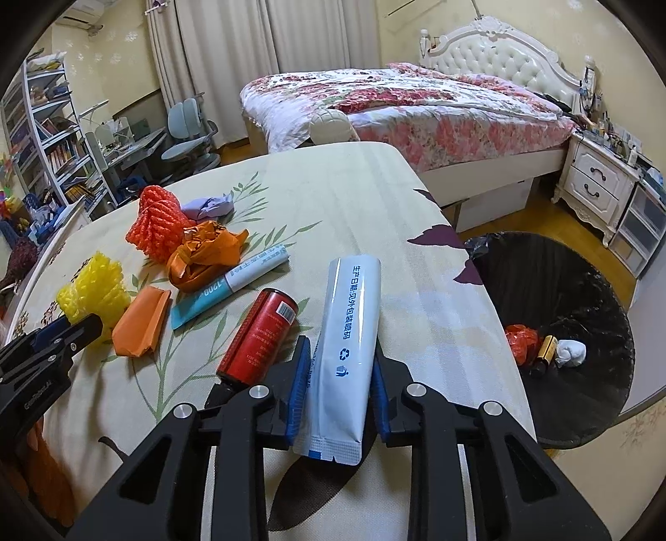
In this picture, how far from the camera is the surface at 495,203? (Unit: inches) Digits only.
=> 40.8
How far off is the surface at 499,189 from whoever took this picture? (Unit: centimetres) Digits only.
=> 97.0
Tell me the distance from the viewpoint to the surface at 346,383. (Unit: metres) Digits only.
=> 0.088
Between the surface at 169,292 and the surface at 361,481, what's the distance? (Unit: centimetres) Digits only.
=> 16.9
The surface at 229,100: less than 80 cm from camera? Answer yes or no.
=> no
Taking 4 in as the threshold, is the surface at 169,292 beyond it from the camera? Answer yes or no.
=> yes
